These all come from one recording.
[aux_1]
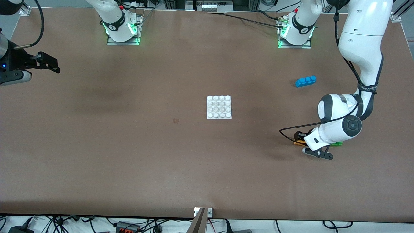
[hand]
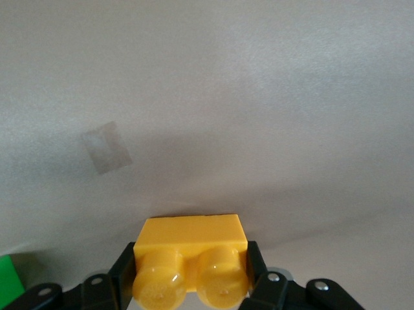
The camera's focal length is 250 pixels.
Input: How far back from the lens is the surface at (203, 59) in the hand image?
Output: Close to 160 mm.
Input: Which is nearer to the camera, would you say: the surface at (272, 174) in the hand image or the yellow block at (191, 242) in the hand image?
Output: The nearer one is the yellow block at (191, 242) in the hand image.
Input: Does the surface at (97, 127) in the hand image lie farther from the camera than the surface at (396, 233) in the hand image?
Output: No.
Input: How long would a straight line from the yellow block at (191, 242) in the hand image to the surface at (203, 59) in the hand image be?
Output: 112 mm or so.
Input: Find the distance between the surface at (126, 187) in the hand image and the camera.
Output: Around 170 mm.
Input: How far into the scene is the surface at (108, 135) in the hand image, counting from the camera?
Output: Maybe 163 mm.
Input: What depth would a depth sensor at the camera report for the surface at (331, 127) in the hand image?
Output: That's 172 mm.
